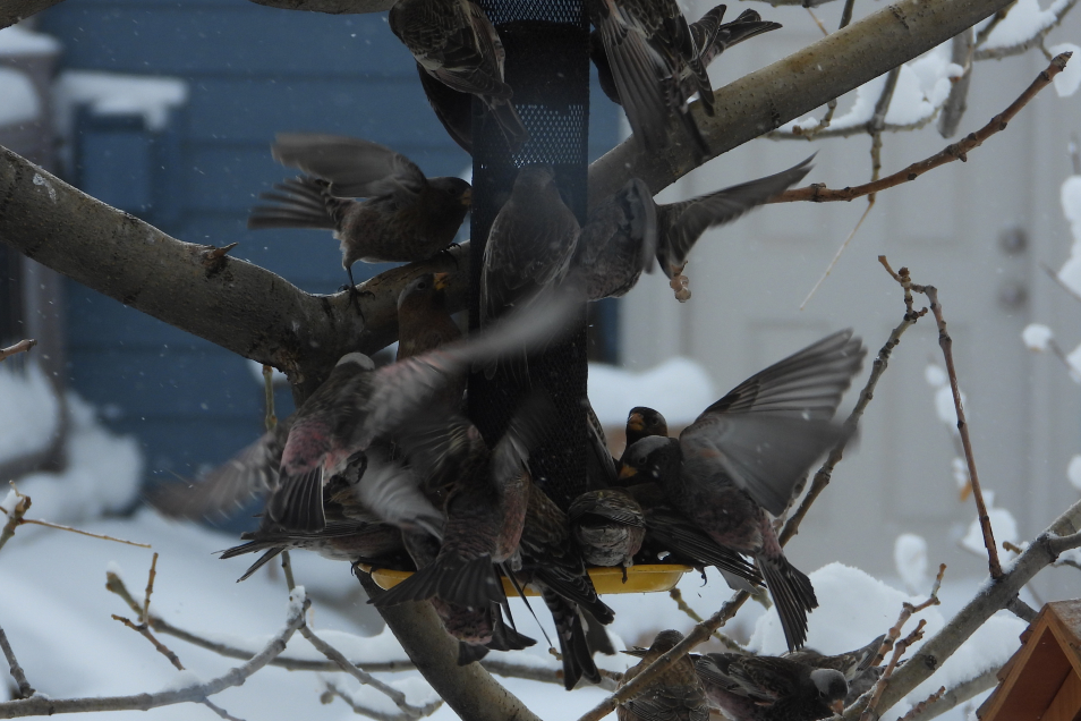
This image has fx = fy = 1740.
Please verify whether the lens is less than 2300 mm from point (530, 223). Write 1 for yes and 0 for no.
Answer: 1
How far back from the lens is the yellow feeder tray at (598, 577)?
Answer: around 41.6 in
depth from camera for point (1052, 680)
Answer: around 46.6 in
